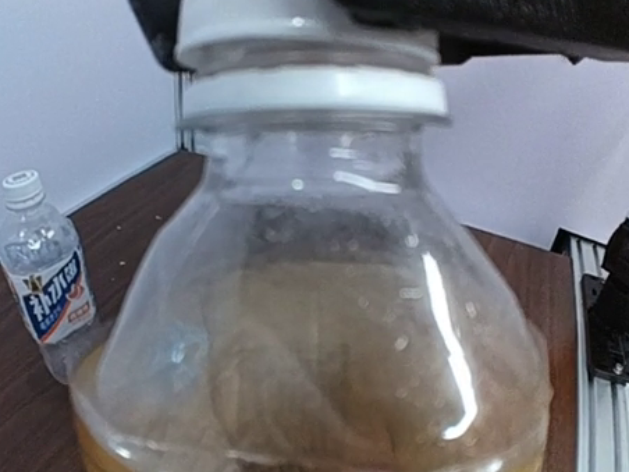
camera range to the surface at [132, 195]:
69.0 centimetres
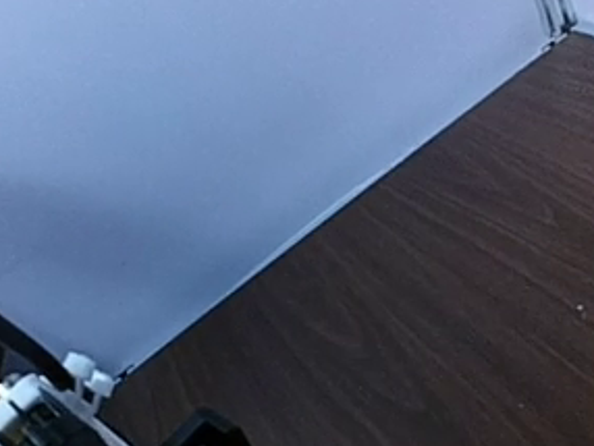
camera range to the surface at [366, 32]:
69.9 centimetres
